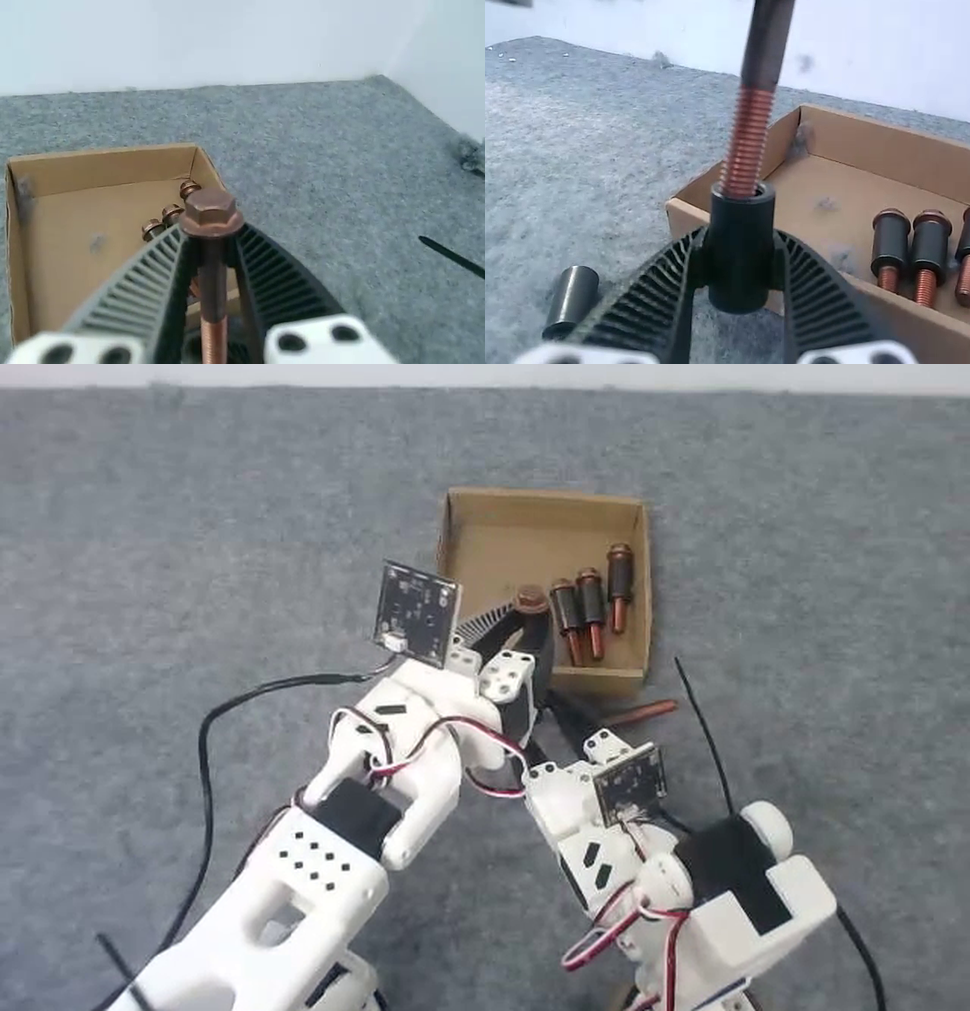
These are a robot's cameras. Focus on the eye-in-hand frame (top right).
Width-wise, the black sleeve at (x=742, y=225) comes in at twenty millimetres.
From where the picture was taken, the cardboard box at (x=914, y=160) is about two hundred sixty-seven millimetres away.
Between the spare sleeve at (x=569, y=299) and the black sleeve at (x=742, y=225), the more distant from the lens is the spare sleeve.
